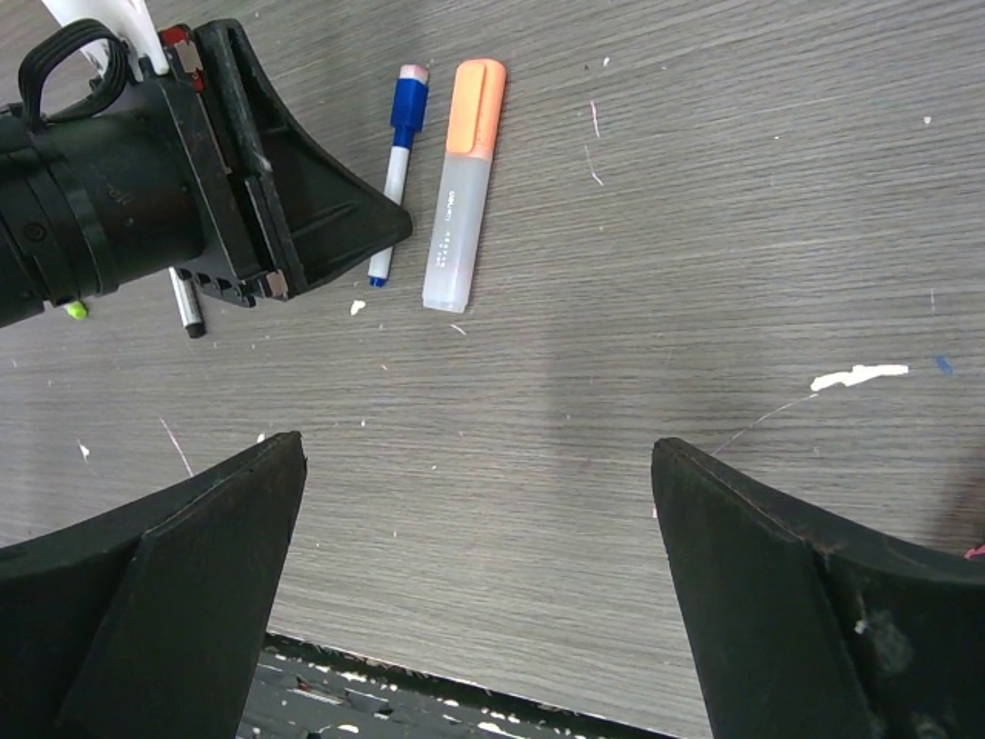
### Camera view: the blue-capped pen left or right of the gripper?
left

### How far apart are the jaw tips and the orange marker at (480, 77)? Answer in cm. Number only.
19.7

### Distance of the blue-capped pen from the lens? Answer in cm. Number only.
29.6

